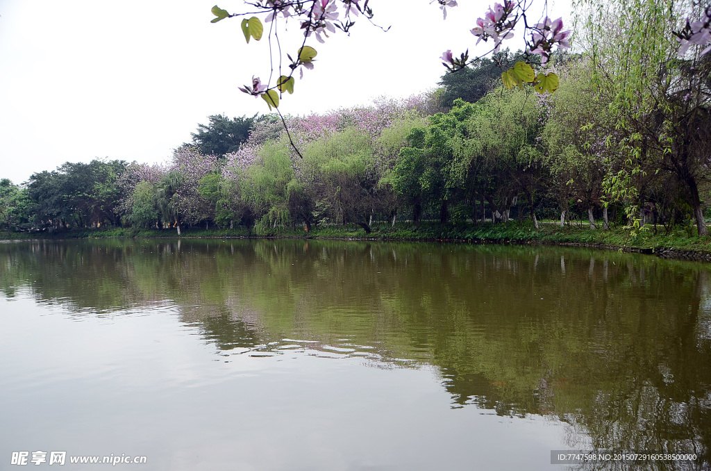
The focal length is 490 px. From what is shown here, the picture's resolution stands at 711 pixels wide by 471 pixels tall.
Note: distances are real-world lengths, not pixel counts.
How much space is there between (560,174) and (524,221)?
17.2 ft

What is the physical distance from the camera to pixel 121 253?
2722cm

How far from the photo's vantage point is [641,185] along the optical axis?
13.1m

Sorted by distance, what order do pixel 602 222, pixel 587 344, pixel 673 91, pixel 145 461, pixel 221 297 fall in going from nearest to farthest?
pixel 145 461 < pixel 587 344 < pixel 221 297 < pixel 673 91 < pixel 602 222

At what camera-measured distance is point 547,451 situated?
3.77 metres

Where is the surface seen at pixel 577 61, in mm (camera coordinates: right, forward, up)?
(10547, 23219, 8269)

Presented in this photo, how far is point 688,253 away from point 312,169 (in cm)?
2352

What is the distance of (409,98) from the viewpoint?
42781 millimetres

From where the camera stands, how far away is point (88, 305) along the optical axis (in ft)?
34.6

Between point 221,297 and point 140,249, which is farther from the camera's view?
point 140,249

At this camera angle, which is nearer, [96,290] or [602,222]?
[96,290]

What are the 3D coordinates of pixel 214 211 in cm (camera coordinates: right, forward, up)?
(-1346, 4653, 228)

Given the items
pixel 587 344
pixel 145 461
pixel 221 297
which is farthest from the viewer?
pixel 221 297

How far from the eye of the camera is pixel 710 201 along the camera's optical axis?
66.9ft

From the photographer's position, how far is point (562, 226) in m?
26.8

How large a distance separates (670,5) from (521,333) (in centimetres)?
441

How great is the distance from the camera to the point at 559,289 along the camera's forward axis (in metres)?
10.8

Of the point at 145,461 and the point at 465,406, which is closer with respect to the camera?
the point at 145,461

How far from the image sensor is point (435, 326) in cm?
771

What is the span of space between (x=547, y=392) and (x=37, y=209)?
64306mm

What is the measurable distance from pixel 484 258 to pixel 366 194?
50.5ft

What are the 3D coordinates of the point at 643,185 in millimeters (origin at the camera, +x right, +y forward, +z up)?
(7232, 12242, 1262)

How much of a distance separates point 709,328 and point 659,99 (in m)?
5.80
